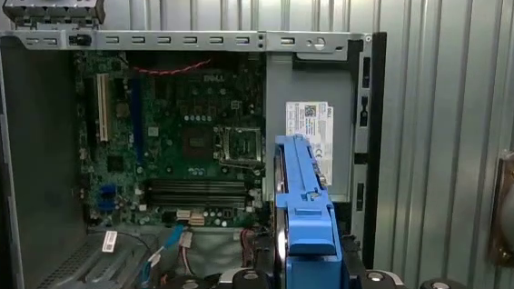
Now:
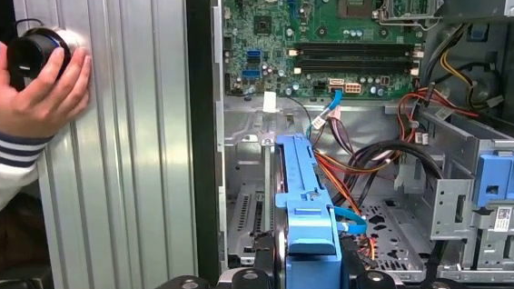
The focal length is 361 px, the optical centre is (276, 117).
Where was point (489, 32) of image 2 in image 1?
hidden
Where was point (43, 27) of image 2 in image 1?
out of view
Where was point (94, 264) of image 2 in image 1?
out of view
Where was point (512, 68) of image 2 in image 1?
hidden
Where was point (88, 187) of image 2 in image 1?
out of view
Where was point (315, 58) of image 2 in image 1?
[164, 192]
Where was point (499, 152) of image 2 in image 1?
out of view
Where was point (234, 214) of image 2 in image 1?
out of view
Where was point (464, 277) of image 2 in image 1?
out of view
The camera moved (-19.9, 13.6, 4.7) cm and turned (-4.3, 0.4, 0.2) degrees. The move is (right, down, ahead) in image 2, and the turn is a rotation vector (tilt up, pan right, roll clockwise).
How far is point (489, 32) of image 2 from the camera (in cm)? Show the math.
Same point in image 1: hidden, so can't triangulate
Depth by eye ≈ 43.8 cm
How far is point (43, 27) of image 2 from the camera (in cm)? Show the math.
Same point in image 1: out of view, so can't triangulate
Depth by eye ≈ 43.2 cm
